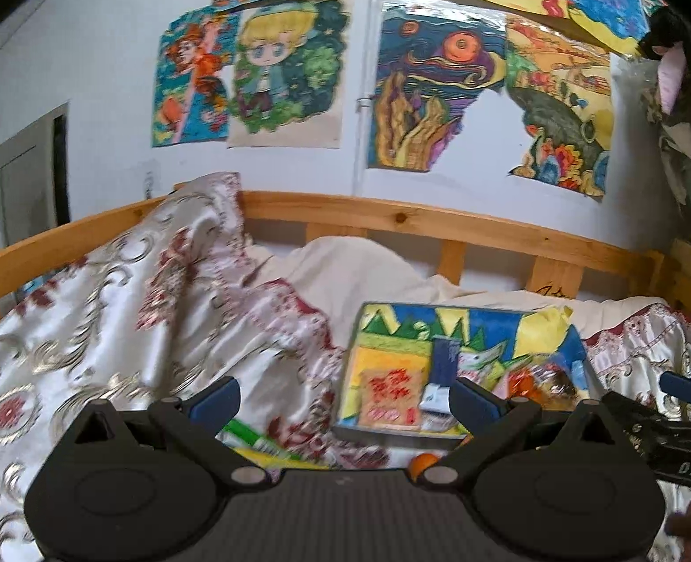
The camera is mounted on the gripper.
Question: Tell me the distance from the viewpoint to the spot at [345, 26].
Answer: The spot at [345, 26] sits about 21.1in away.

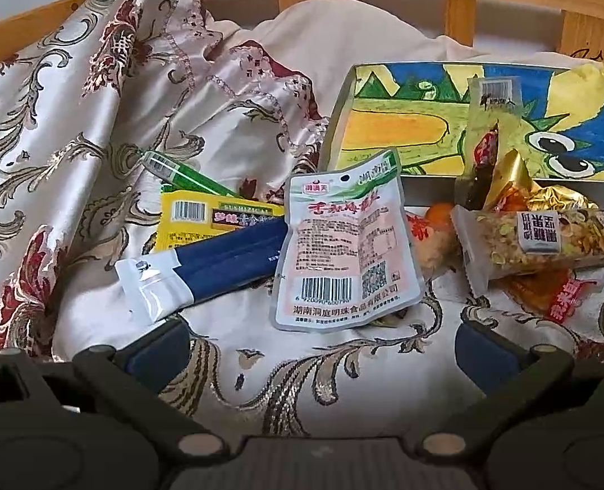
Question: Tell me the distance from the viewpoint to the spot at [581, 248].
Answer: The spot at [581, 248] sits about 9.0in away.

